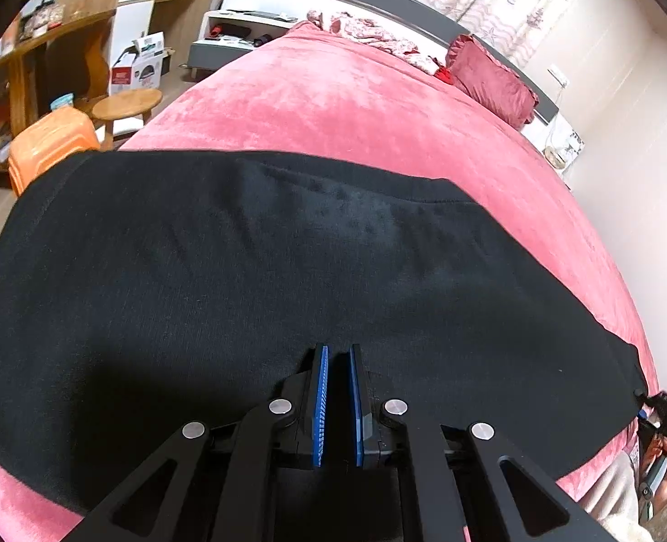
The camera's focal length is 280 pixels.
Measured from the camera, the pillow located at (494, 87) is 123.1 cm away.
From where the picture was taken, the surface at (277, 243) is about 14.5 cm away.
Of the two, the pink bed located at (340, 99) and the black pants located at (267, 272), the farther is the pink bed.
